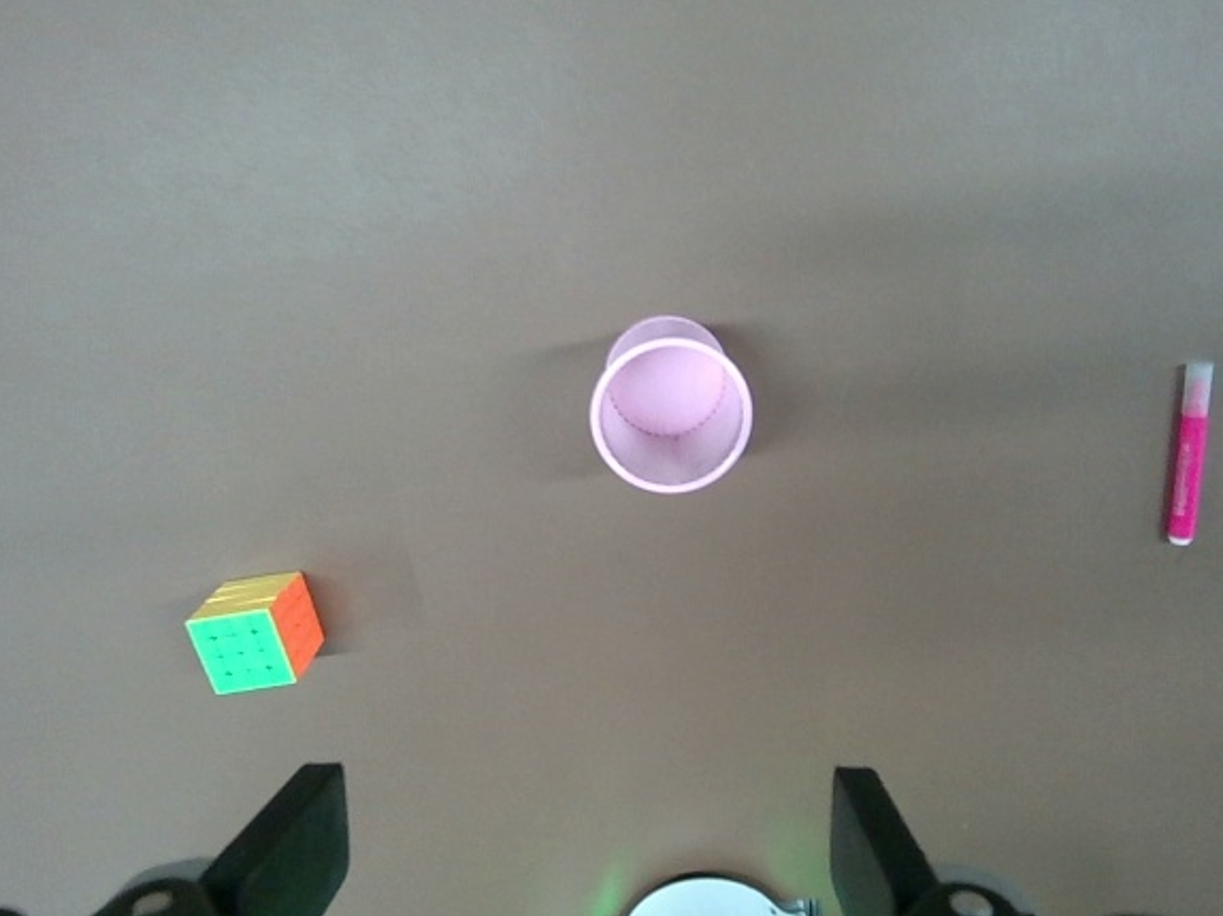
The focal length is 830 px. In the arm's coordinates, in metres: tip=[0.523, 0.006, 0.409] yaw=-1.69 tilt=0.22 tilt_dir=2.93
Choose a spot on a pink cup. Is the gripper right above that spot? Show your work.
Pink cup: pixel (674, 405)
Spot straight below the gripper: (637, 415)
Gap right in the picture ≈ 0.025 m
Gap up in the picture ≈ 0.007 m
Picture right, in the arm's axes = (cos(yaw), sin(yaw)) = (cos(-1.69), sin(-1.69)) = (-0.119, -0.993)
Picture up, in the arm's axes = (-sin(yaw), cos(yaw)) = (0.993, -0.119)
Move = gap right × picture right + gap up × picture up = 0.025 × (-0.119, -0.993) + 0.007 × (0.993, -0.119) = (0.004, -0.026) m
Target = tip + move = (0.523, 0.006) + (0.004, -0.026) = (0.527, -0.020) m
Distance to move = √(0.004² + (-0.026)²) = 0.026 m
Lined up (within 0.02 m)? 0.026 ≥ 0.02, so no
